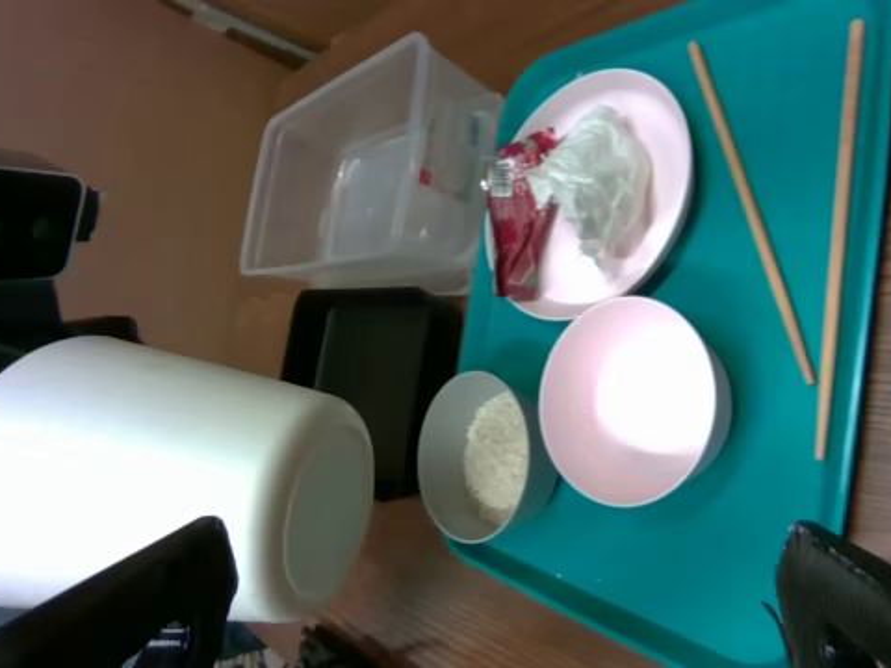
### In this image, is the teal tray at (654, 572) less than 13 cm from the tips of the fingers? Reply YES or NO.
NO

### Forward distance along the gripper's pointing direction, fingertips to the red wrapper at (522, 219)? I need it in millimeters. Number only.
385

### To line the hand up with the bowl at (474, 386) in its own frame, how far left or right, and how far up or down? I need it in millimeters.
left 24 / down 158

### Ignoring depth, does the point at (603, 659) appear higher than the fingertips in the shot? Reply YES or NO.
NO

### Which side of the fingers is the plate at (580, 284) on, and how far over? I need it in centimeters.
right 5.3

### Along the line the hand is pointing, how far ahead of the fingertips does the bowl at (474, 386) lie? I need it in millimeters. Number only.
330

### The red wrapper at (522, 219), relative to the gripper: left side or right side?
right

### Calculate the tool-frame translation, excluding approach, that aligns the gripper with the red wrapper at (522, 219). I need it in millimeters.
right 12 / down 43

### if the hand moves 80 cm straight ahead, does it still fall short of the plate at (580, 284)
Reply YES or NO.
NO

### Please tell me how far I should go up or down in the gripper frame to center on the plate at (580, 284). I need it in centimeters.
down 7.9

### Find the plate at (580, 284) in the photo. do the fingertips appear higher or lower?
lower

